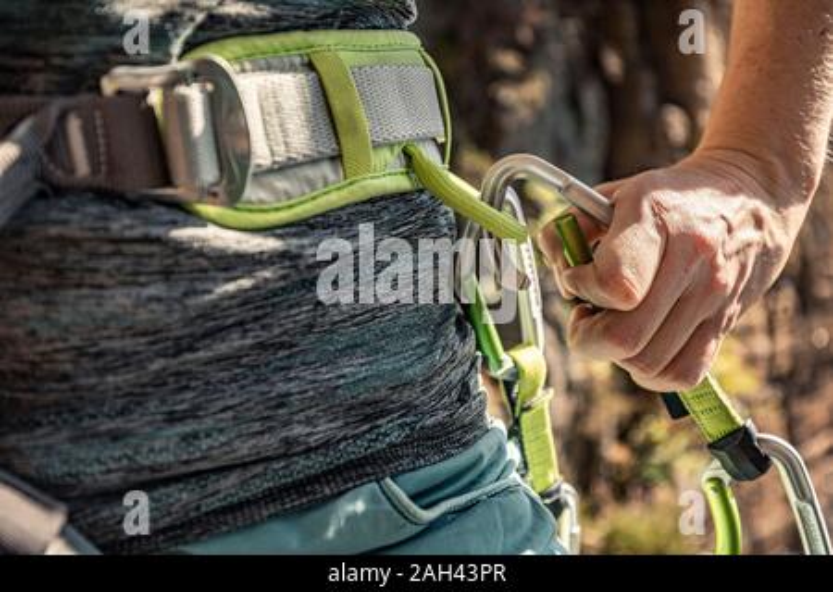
The metal buckle @ (219,113) sits 36 inches from the camera.
The green webbing strap @ (534,419) has a depth from the camera of 45 inches.
The z-distance from the camera to point (358,172) is 39 inches.
